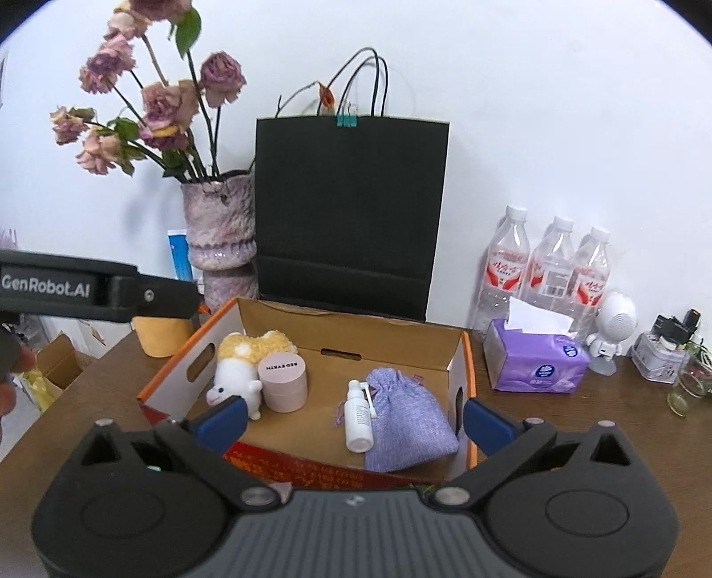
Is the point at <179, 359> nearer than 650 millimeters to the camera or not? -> yes
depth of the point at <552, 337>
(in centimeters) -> 40.2 centimeters
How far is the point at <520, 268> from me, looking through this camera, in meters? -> 0.433 meters
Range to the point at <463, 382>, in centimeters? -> 35.7 centimeters
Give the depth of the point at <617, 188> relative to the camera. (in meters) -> 0.367 meters
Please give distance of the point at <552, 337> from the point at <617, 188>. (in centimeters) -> 27.3 centimeters
